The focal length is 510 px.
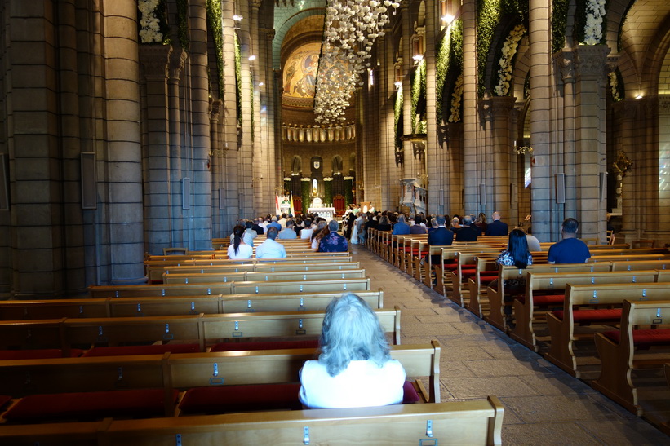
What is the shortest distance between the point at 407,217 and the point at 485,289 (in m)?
12.8

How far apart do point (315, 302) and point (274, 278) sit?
191cm

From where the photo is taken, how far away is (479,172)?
1984 cm

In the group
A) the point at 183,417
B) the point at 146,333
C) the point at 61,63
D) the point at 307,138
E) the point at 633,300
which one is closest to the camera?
the point at 183,417

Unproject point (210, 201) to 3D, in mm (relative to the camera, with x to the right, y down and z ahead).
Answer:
(-3734, -635, 15156)

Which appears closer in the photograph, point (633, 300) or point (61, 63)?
point (633, 300)

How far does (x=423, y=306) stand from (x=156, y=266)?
205 inches

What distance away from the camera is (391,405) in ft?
8.23

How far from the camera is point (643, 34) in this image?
19984 millimetres

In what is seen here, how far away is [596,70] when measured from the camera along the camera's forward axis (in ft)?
42.6

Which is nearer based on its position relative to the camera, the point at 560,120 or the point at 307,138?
the point at 560,120

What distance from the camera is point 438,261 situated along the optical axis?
12.1m

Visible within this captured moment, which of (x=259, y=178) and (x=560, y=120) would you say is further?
(x=259, y=178)

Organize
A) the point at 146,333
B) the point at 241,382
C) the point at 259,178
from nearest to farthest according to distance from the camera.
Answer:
1. the point at 241,382
2. the point at 146,333
3. the point at 259,178

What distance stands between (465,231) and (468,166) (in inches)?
299

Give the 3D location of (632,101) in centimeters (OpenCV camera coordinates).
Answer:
(1216, -498, 2075)

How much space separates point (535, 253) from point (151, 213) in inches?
346

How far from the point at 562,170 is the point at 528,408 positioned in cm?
1038

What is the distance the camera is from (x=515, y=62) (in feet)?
62.2

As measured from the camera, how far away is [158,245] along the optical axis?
12.3 meters

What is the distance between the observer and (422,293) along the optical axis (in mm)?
11109

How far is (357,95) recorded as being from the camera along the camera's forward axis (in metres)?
53.7

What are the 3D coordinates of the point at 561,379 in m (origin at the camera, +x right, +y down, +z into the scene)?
(2.48, 1.72, 5.55)
